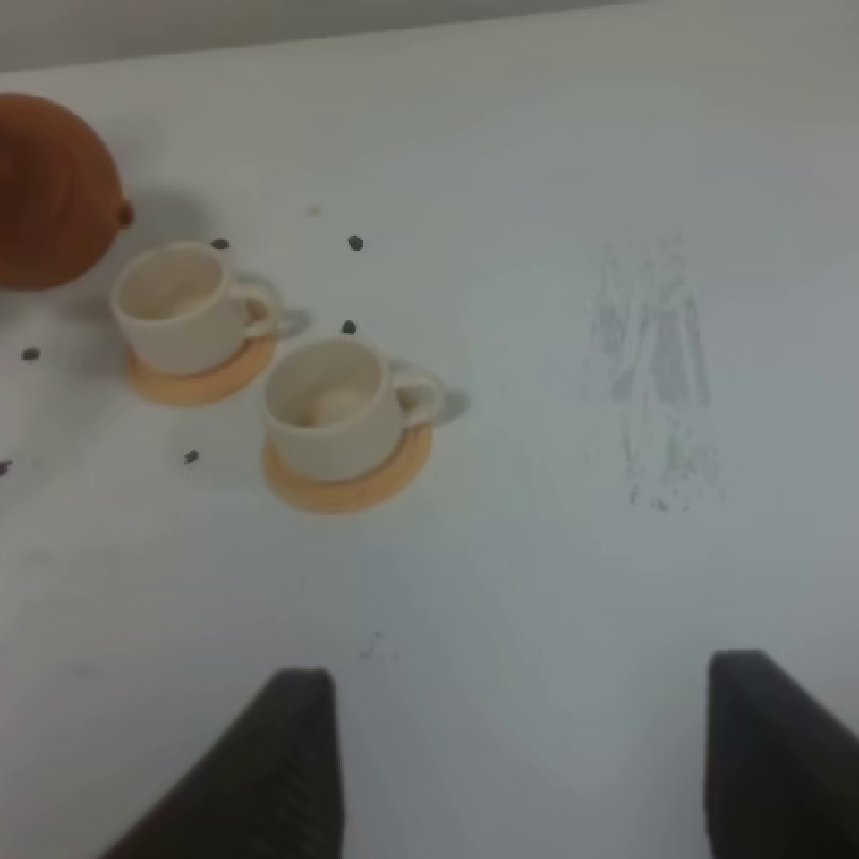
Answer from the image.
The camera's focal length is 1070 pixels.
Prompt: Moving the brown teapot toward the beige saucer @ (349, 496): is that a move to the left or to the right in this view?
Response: Right.

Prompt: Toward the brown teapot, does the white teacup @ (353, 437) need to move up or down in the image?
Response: Up.

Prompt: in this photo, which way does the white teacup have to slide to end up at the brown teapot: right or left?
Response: Left.

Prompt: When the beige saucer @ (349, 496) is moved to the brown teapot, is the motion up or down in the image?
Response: Up.

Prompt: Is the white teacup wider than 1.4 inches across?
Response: Yes.

